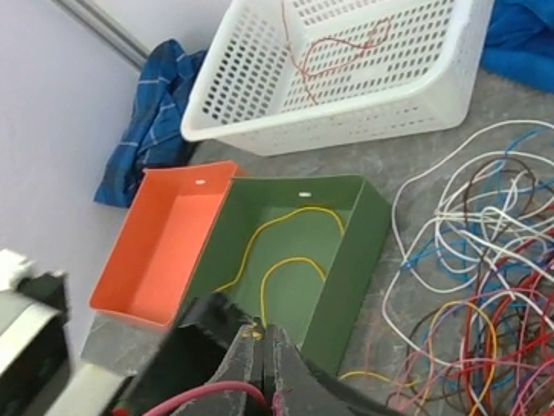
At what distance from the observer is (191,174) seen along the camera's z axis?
747 millimetres

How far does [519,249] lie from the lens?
0.451 meters

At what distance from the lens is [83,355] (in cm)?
80.3

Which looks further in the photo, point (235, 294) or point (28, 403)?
point (235, 294)

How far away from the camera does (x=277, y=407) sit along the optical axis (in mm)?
91

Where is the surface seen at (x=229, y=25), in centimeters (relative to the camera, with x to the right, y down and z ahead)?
(-5.9, -22.7, 76.3)

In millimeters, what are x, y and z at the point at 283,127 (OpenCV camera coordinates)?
(6, -81, 618)

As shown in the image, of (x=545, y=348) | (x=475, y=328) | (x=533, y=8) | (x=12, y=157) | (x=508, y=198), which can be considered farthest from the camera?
(x=12, y=157)

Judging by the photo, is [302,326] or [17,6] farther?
[17,6]

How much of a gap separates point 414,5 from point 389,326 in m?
0.388

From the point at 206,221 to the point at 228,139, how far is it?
0.130m

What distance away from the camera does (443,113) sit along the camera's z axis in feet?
1.790

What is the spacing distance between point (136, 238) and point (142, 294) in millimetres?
75

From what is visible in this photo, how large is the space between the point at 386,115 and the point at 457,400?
0.260 m

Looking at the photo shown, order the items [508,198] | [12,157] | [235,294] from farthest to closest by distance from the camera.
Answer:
[12,157]
[235,294]
[508,198]

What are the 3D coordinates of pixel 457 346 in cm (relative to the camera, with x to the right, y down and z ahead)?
(14.2, 11.0, 46.3)

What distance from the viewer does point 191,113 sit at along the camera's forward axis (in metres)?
0.712

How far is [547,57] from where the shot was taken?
0.538 metres

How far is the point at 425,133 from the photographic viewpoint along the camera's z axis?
1.969 ft

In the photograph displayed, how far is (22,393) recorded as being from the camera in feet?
0.615

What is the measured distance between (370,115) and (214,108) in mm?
237

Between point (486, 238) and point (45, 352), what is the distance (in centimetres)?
38.7

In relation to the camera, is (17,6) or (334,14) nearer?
(334,14)
